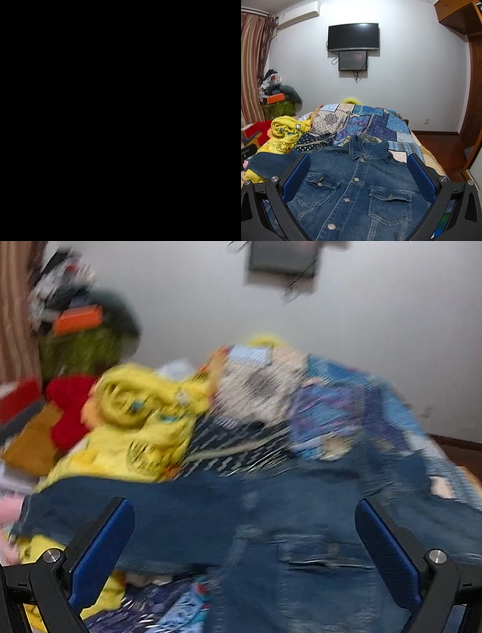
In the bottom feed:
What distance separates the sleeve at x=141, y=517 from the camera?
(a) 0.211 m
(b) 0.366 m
b
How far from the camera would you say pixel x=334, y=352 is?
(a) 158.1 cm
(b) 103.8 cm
a
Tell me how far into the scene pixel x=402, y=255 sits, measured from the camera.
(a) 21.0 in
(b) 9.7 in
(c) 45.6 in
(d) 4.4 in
c
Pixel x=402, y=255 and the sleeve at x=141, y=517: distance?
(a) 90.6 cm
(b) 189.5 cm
b
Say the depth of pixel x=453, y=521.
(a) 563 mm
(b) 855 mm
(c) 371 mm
c
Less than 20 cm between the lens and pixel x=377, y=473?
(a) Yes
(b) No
b
